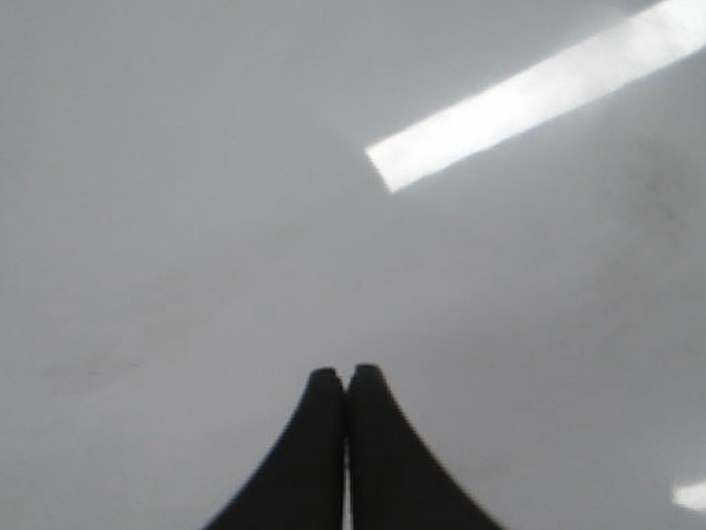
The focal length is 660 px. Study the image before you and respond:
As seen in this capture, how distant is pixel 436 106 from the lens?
9.49 inches

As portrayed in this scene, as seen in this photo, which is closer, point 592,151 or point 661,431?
point 661,431

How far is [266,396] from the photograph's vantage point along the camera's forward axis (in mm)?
243

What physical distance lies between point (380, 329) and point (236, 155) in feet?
0.305

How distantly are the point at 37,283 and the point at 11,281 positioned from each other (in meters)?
0.014

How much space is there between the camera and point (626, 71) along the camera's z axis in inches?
8.65

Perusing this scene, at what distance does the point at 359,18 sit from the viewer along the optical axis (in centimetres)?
25.5

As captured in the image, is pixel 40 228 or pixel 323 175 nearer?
pixel 323 175

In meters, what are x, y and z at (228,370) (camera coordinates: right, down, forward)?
(-0.046, 0.039, 0.250)

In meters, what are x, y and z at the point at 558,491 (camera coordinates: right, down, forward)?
(0.062, 0.068, 0.206)

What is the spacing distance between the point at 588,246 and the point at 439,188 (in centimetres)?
5.4

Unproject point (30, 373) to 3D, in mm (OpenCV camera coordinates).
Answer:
(-134, 45, 280)

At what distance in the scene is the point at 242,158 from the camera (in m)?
0.264

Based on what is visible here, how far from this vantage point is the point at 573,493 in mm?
205

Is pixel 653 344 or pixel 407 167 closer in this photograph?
pixel 653 344

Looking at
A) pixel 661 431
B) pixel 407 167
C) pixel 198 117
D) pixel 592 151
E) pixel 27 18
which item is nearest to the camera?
pixel 661 431

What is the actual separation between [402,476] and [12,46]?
30.6cm

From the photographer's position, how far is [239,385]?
247mm

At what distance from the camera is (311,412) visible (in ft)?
0.323

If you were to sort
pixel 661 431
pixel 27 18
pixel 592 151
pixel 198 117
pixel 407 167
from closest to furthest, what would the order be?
pixel 661 431 < pixel 592 151 < pixel 407 167 < pixel 198 117 < pixel 27 18

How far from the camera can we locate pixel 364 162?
0.246 meters

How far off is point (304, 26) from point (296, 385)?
140 millimetres

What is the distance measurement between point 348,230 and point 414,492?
16.8cm
